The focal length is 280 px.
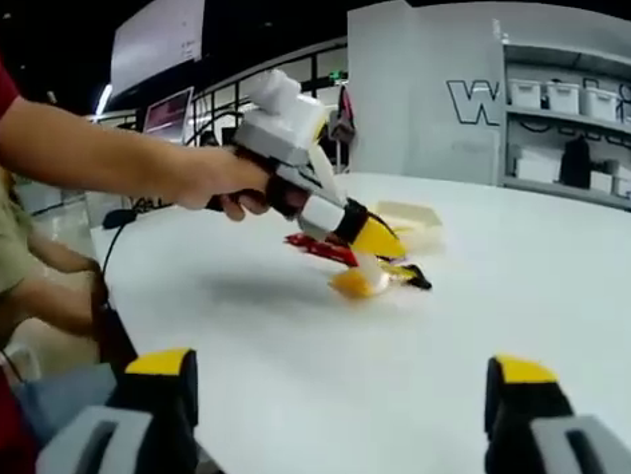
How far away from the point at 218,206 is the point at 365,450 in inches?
9.13

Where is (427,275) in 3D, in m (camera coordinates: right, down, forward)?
(0.126, 0.044, 0.299)

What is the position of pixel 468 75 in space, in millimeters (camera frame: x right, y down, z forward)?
(1425, -1536, 2049)

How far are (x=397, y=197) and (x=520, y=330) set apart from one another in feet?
1.98

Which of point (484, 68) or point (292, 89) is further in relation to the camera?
point (484, 68)

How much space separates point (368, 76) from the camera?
2458 mm

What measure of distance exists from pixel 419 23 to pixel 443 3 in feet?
1.32

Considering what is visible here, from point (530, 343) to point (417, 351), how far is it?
0.316 feet

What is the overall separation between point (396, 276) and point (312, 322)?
0.334ft

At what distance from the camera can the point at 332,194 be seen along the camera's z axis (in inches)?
9.22

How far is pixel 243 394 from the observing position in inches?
6.02

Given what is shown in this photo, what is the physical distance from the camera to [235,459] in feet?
0.35

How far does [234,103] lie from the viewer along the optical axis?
173.45 inches

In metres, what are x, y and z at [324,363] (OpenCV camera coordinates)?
(0.005, 0.087, 0.180)

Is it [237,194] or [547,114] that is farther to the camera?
[547,114]

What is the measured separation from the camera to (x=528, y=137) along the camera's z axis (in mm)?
1822

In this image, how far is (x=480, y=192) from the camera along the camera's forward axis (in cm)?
84.1

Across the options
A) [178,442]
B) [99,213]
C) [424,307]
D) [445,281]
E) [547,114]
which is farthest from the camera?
[99,213]

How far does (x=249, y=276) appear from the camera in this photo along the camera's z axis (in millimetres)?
315

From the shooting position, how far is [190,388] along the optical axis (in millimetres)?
90

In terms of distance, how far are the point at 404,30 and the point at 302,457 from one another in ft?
9.92

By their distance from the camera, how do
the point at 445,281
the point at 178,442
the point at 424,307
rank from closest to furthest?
the point at 178,442
the point at 424,307
the point at 445,281

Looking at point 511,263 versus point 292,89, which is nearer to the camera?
point 292,89
